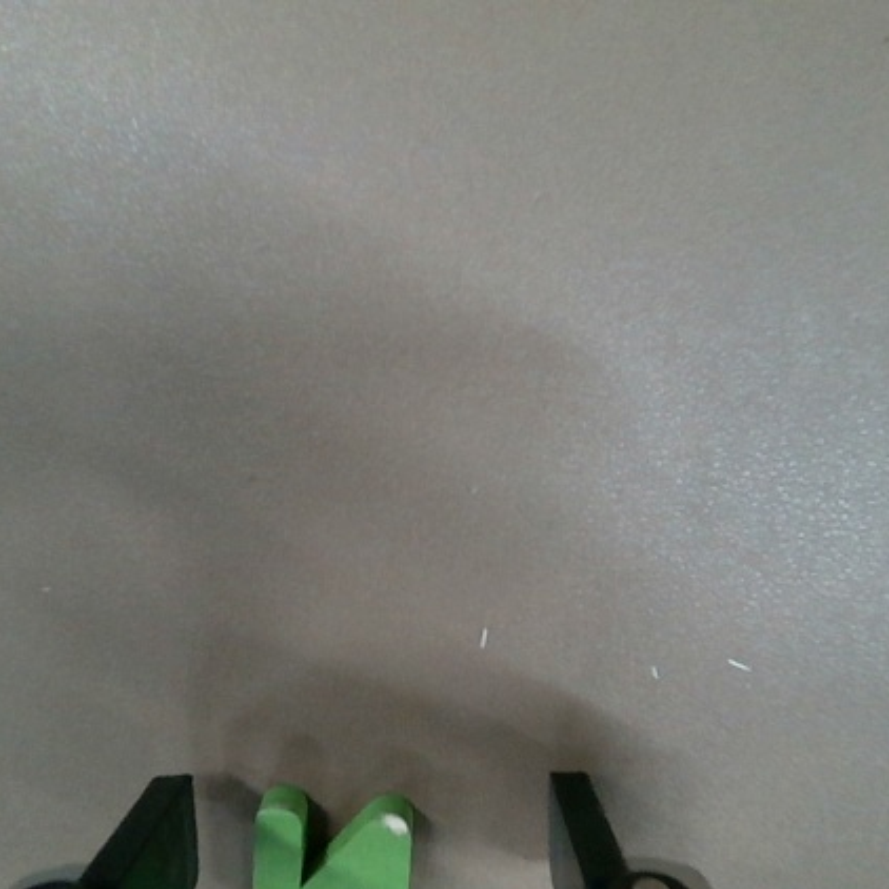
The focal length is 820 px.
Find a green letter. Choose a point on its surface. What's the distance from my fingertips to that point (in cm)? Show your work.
Where the fingertips would meet: at (370, 805), depth ≈ 16.4 cm
Green letter: at (365, 864), depth ≈ 14.9 cm
Forward = object depth − fingertip depth = 14.9 − 16.4 = -1.5 cm
Right of the fingertips ≈ 0.0 cm
Down from the fingertips ≈ 0.5 cm
Total distance = √(forward² + right² + down²) = √((-1.5)² + 0.0² + 0.5²) = 1.6 cm
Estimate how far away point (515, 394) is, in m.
0.146
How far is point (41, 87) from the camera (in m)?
0.145
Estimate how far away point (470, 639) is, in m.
0.152
